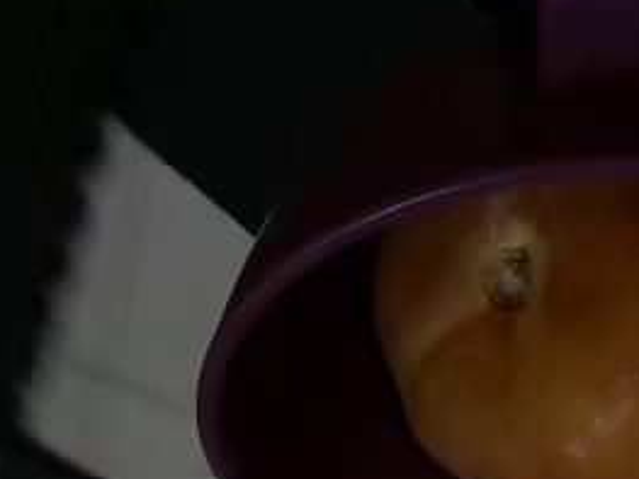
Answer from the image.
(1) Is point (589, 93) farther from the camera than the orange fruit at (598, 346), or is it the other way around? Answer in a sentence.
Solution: The orange fruit at (598, 346) sits farther back.
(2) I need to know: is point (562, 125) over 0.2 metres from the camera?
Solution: no
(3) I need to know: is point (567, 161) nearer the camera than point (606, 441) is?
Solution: yes
